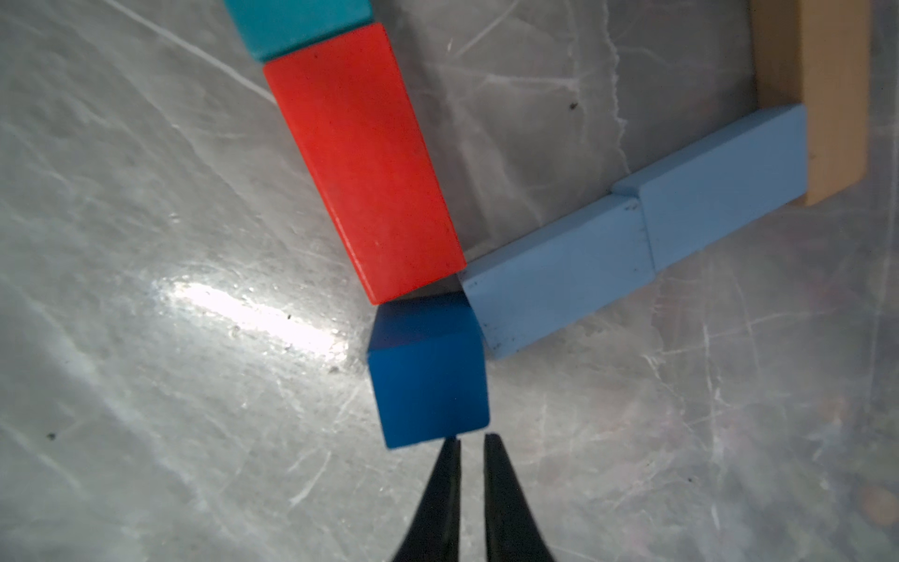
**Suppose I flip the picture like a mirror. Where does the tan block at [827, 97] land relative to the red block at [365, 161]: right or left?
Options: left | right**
left

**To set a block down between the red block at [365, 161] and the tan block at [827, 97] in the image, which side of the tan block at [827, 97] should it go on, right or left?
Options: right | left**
left

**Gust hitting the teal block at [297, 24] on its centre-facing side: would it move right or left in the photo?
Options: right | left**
left

